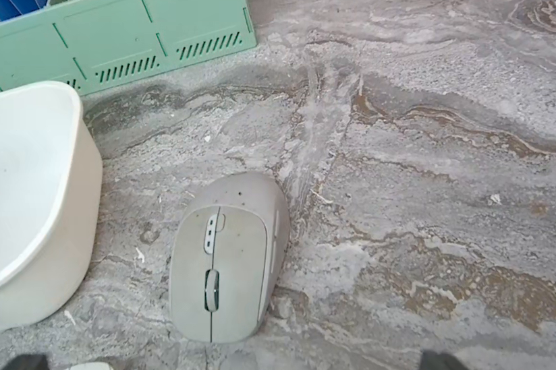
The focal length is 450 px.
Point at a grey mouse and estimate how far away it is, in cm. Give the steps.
Position in the image: (233, 232)
Endpoints: (174, 243), (279, 268)
Size in pixels = sqrt((279 - 174)^2 + (268 - 243)^2) = 108 px
True size ≈ 6.3 cm
Distance = focal length * true size / size in pixels = 450 * 6.3 / 108 = 26.2 cm
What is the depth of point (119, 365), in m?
0.262
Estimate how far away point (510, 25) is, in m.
0.358
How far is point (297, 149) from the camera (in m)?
0.333
